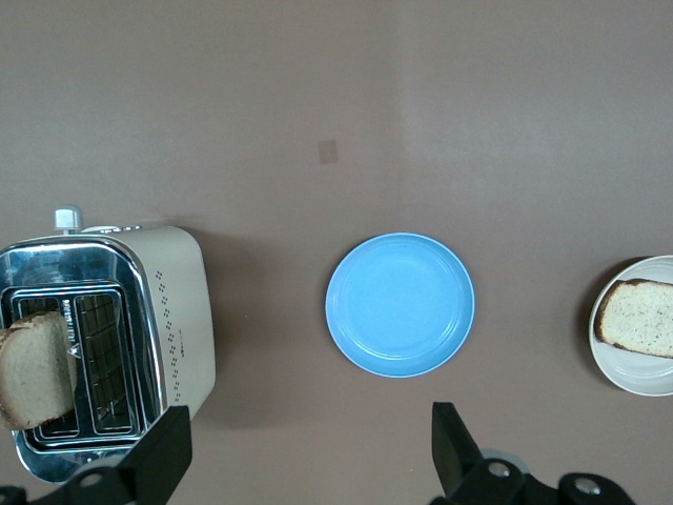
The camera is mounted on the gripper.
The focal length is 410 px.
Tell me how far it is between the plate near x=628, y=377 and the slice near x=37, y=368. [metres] The distance is about 0.718 m.
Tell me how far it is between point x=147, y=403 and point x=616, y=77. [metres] The distance is about 0.679 m.
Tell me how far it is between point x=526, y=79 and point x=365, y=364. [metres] The distance is about 0.434 m.
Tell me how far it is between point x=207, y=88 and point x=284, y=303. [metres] The distance is about 0.301 m.
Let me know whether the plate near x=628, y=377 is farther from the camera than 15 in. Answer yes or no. Yes
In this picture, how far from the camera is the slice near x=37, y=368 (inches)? Roughly 14.7 in from the viewpoint.
